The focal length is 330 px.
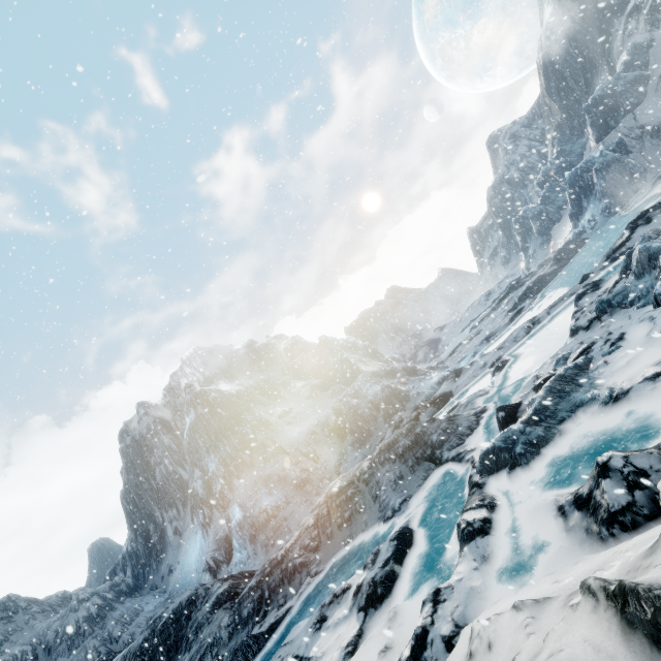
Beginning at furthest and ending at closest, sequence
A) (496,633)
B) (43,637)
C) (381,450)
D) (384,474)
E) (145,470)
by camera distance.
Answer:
1. (145,470)
2. (43,637)
3. (381,450)
4. (384,474)
5. (496,633)

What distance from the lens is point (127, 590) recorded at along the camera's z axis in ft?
112

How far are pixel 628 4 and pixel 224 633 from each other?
66.2 m

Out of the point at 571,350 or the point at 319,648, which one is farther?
the point at 571,350

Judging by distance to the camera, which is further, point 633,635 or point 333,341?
point 333,341

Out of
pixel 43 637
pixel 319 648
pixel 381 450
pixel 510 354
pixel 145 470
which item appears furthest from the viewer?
pixel 145 470

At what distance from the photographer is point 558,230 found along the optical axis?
43.2 m

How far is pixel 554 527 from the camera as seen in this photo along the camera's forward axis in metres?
5.18

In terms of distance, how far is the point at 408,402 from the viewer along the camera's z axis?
25.5m

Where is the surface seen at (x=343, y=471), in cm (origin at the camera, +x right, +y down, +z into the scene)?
(101, 1103, 2586)

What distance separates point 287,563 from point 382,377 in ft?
62.8

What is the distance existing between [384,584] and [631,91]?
48268 mm

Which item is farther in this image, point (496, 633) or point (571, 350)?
point (571, 350)

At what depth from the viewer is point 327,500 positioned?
1516 centimetres

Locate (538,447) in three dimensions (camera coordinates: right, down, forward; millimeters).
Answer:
(4541, 2558, 7211)

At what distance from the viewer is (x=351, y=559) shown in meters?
11.2

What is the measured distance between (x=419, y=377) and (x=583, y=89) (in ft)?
162

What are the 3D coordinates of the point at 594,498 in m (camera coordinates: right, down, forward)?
(3.66, 2.32, 4.58)

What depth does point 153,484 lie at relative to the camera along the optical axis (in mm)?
42312

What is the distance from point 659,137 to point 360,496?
133 ft

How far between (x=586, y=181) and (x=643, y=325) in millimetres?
35401

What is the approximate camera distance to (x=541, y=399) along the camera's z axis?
324 inches

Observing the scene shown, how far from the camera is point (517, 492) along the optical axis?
679 centimetres
